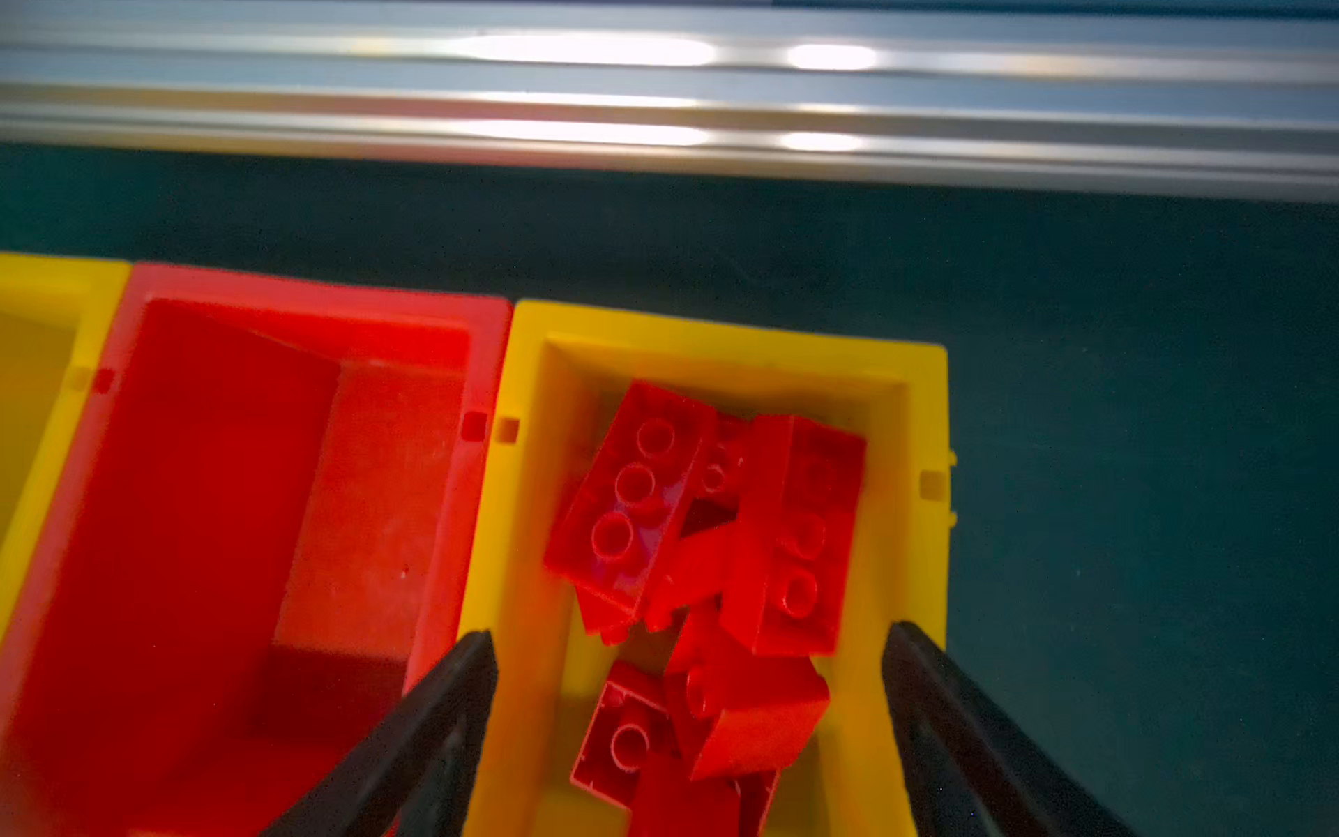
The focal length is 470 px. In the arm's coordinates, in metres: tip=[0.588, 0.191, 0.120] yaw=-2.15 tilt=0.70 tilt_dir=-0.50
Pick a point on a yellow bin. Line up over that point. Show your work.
Yellow bin: at (872, 388)
Spot straight below the gripper: (676, 605)
Offset right in the picture ≈ 0.055 m
Offset up in the picture ≈ 0.058 m
Picture right, in the arm's axes = (cos(yaw), sin(yaw)) = (cos(-2.15), sin(-2.15)) = (-0.547, -0.837)
Picture up, in the arm's axes = (-sin(yaw), cos(yaw)) = (0.837, -0.547)
Move = offset right · picture right + offset up · picture up = 0.055 · (-0.547, -0.837) + 0.058 · (0.837, -0.547) = (0.018, -0.078) m
New position = tip + move = (0.588, 0.191) + (0.018, -0.078) = (0.606, 0.113) m
Distance to move = √(0.018² + (-0.078)²) = 0.080 m
Already lined up (within 0.02 m)? 0.080 ≥ 0.02, so no
